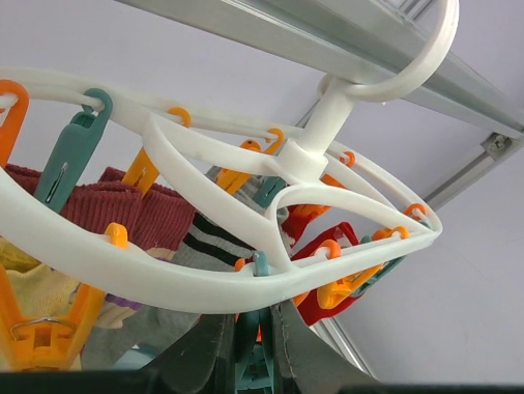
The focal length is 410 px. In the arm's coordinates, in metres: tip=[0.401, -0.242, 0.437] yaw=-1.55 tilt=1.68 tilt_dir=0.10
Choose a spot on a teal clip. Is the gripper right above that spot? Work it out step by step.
Teal clip: at (255, 368)
Going straight down, the gripper lands at: (254, 301)
Gap right in the picture ≈ 0.000 m
Gap up in the picture ≈ -0.028 m
Picture right, in the arm's axes = (cos(yaw), sin(yaw)) = (cos(-1.55), sin(-1.55)) = (0.021, -1.000)
Picture up, in the arm's axes = (-sin(yaw), cos(yaw)) = (1.000, 0.021)
Move = gap right × picture right + gap up × picture up = 0.000 × (0.021, -1.000) + (-0.028) × (1.000, 0.021) = (-0.028, -0.001) m
Goal = tip + move = (0.401, -0.242) + (-0.028, -0.001) = (0.373, -0.243) m
Length of the move = √((-0.028)² + (-0.001)²) = 0.028 m
Lined up (within 0.02 m)? 0.028 ≥ 0.02, so no
